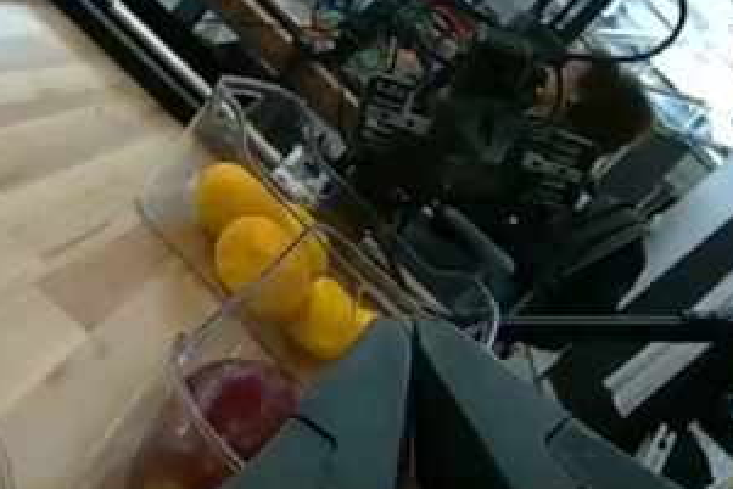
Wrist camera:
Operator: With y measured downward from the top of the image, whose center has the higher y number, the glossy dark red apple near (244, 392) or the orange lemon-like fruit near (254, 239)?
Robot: the glossy dark red apple
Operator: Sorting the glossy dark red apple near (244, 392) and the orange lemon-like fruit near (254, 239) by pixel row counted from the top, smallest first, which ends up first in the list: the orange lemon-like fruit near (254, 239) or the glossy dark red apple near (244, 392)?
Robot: the orange lemon-like fruit
